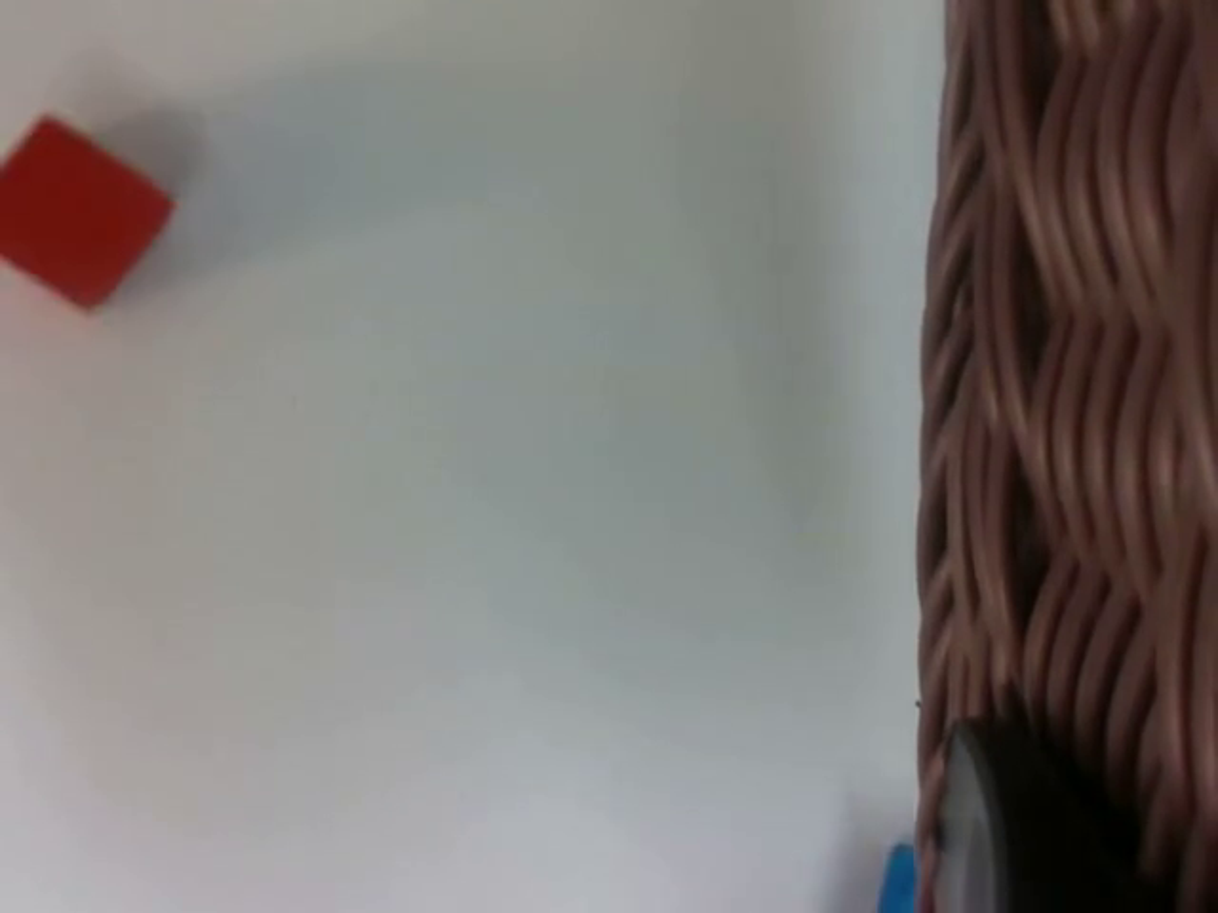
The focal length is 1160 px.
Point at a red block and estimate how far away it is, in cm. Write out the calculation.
Pixel: (82, 213)
Opposite edges: (30, 273), (109, 157)
Size in pixels = √((109 − 30)² + (273 − 157)²) = 140 px
Physical size ≈ 2.9 cm
Distance = focal length × physical size / size in pixels = 1160 × 2.9 / 140 = 24.0 cm
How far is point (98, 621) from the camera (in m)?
0.262
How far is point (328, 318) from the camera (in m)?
0.276
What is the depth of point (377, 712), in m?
0.288
